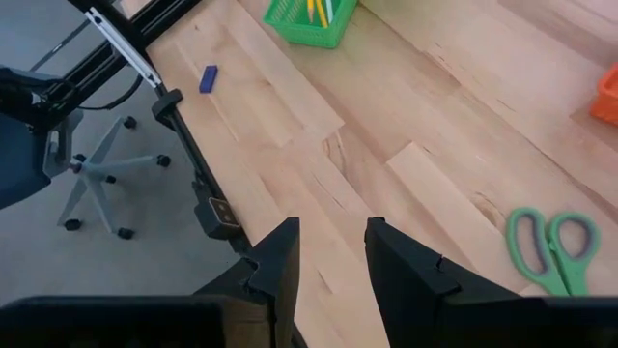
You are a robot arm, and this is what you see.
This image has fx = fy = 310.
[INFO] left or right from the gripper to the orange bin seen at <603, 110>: right
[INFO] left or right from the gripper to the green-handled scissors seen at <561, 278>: right
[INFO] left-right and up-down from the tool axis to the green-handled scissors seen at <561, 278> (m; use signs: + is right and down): 0.230, 0.138
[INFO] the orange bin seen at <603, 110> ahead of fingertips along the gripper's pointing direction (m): 0.216
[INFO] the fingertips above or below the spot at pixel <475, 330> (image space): above
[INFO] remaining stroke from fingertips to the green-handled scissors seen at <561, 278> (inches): 5.7
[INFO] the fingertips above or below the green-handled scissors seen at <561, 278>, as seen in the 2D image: above
